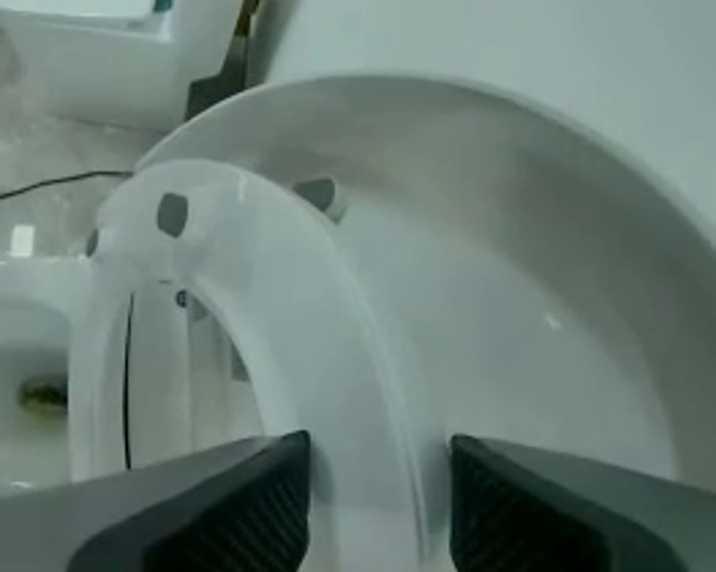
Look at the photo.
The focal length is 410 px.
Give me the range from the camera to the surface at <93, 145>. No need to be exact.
It's about 36 in away.
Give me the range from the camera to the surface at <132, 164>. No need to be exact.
It's about 37 in away.
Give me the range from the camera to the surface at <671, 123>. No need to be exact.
It's about 4 in away.
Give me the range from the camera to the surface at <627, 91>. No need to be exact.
It's about 5 in away.
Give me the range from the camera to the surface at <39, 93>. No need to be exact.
It's about 31 in away.
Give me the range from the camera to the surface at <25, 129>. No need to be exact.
It's about 33 in away.
